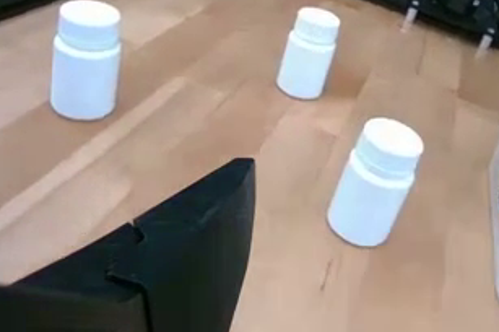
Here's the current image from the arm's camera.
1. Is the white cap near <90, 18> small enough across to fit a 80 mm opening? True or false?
True
